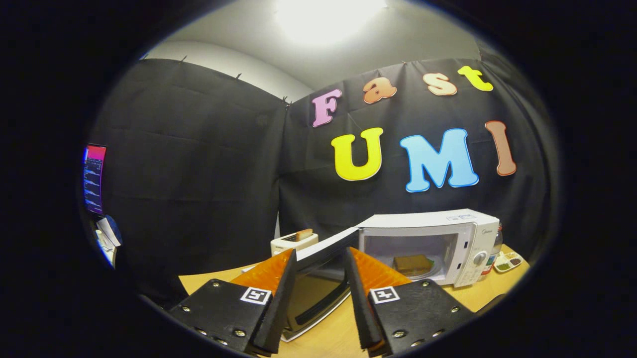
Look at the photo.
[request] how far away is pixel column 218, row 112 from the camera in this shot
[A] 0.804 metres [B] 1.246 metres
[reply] A
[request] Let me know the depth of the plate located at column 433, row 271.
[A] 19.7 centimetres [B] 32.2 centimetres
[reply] B
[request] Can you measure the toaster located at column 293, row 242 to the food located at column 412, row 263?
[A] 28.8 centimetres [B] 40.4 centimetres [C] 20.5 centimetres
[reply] B
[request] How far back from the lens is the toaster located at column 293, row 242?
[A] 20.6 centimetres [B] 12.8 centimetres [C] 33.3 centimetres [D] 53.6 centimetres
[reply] D
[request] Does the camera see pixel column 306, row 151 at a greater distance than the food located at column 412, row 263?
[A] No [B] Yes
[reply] B
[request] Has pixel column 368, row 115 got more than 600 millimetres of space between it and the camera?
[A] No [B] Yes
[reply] B
